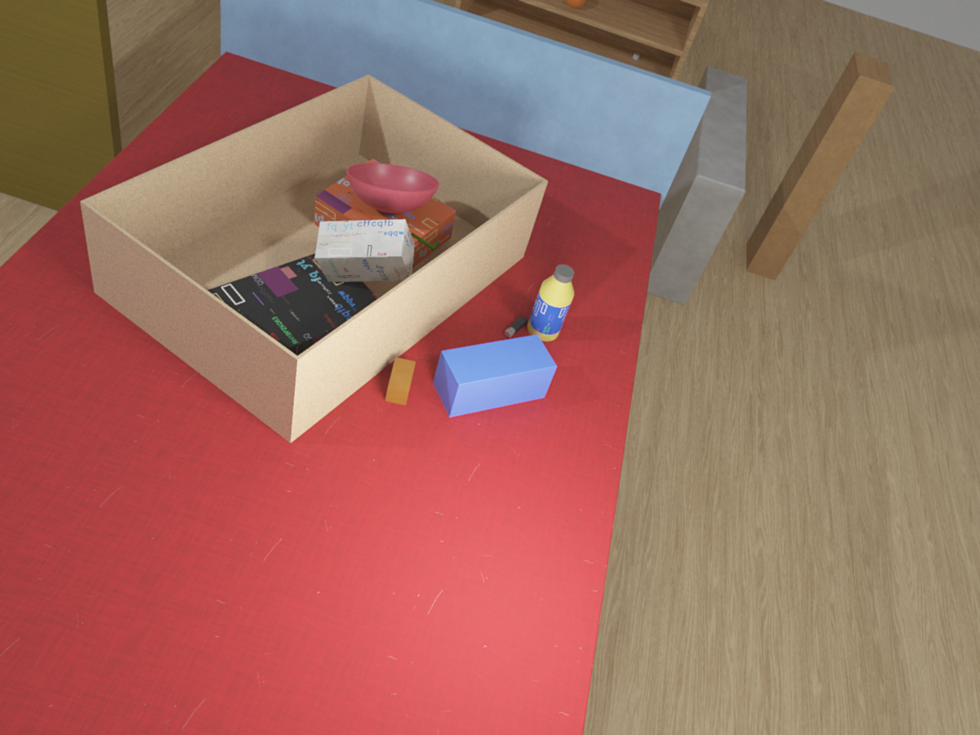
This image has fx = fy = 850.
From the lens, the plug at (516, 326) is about 1.4 m away.
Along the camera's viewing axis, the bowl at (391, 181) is 1.5 m out.
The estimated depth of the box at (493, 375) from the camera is 1.2 m.
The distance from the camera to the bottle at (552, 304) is 1.4 m.
